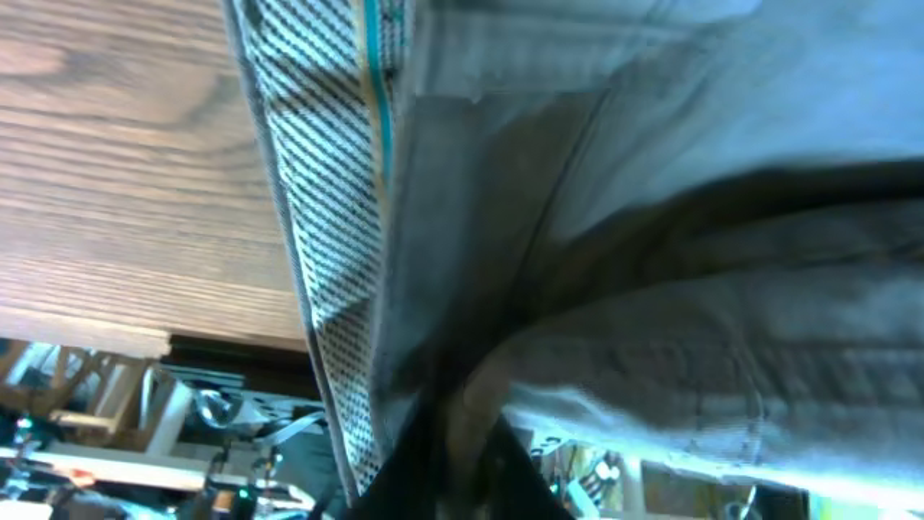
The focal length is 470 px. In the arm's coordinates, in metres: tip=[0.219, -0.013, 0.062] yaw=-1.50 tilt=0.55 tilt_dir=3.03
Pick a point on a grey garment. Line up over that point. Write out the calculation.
Grey garment: at (640, 218)
Spot straight below the gripper: (474, 305)
Offset right in the picture: about 0.042 m
Offset up in the picture: about -0.002 m
Picture right, in the arm's axes = (cos(yaw), sin(yaw)) = (cos(-1.50), sin(-1.50)) = (0.071, -0.997)
Picture up, in the arm's axes = (-sin(yaw), cos(yaw)) = (0.997, 0.071)
Move = offset right * picture right + offset up * picture up = 0.042 * (0.071, -0.997) + (-0.002) * (0.997, 0.071) = (0.001, -0.042) m
Goal = tip + move = (0.219, -0.013) + (0.001, -0.042) = (0.220, -0.055) m
Length of the move = sqrt(0.001^2 + (-0.042)^2) = 0.042 m
Lined up to begin with (within 0.02 m)? 0.042 >= 0.02, so no
